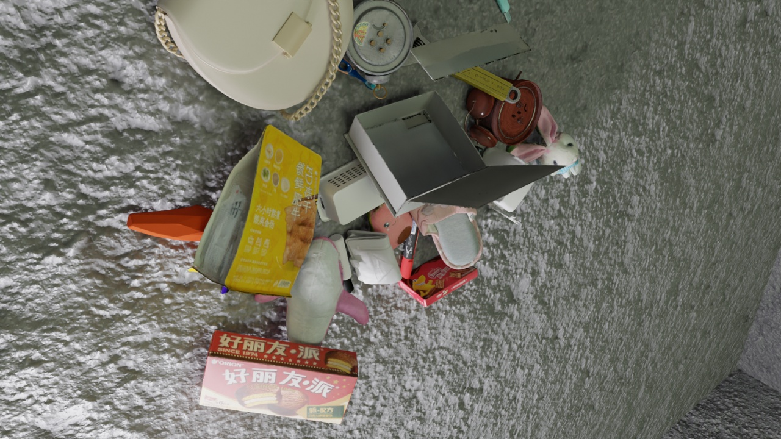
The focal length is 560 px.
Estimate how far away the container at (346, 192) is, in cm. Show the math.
Edge pixels: (317, 210), (371, 179)
Real size ≈ 10.2 cm
Size in pixels = √((371 − 317)² + (210 − 179)²) = 62 px
Distance from the camera = focal length × real size / size in pixels = 560 × 10.2 / 62 = 92.1 cm
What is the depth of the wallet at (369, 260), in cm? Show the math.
Edge pixels: (348, 232), (401, 278)
Real size ≈ 12.5 cm
Size in pixels = √((401 − 348)² + (278 − 232)²) = 70 px
Distance from the camera = focal length × real size / size in pixels = 560 × 12.5 / 70 = 100.0 cm
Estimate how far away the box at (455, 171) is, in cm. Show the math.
Edge pixels: (347, 135), (567, 165)
Real size ≈ 31.8 cm
Size in pixels = √((567 − 347)² + (165 − 135)²) = 222 px
Distance from the camera = focal length × real size / size in pixels = 560 × 31.8 / 222 = 80.2 cm
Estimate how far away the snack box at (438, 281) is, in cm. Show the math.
Edge pixels: (418, 302), (476, 268)
Real size ≈ 13.2 cm
Size in pixels = √((476 − 418)² + (302 − 268)²) = 67 px
Distance from the camera = focal length × real size / size in pixels = 560 × 13.2 / 67 = 110.3 cm
